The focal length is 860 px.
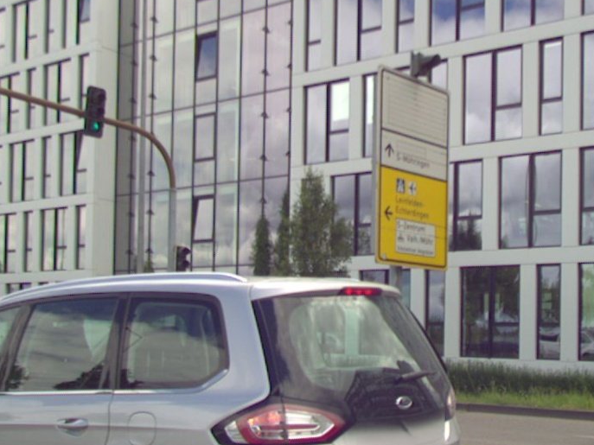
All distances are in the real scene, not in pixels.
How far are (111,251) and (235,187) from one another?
785 centimetres

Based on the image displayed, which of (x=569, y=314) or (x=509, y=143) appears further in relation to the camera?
(x=509, y=143)

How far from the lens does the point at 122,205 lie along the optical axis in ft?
138

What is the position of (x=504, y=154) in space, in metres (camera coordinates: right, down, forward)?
(6.79, -2.13, 28.31)

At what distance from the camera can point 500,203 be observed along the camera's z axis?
2824 cm

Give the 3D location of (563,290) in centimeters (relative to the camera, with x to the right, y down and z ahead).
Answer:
(1020, 255, 3261)

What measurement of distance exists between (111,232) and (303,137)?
490 inches

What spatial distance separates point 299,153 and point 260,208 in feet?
11.2

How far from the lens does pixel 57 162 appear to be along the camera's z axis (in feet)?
140

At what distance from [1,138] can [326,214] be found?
25.5 metres

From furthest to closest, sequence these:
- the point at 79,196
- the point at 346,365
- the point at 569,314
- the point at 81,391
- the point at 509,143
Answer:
the point at 79,196
the point at 509,143
the point at 569,314
the point at 81,391
the point at 346,365

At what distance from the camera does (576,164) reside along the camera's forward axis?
2681 cm

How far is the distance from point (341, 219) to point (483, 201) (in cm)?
534

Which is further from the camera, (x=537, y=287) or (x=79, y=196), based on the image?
(x=79, y=196)

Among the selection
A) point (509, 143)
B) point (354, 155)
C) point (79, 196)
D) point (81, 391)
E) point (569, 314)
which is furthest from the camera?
point (79, 196)

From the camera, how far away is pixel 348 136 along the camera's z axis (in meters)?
32.2

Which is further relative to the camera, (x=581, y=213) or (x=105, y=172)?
(x=105, y=172)

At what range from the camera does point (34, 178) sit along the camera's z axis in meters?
43.5

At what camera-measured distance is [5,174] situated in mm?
44983

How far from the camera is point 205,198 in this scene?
38.1 metres

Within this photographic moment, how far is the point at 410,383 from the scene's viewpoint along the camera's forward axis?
13.3 feet

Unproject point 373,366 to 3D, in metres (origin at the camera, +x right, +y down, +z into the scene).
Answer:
(0.36, 0.66, 3.98)

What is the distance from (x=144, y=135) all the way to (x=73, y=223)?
23.6m
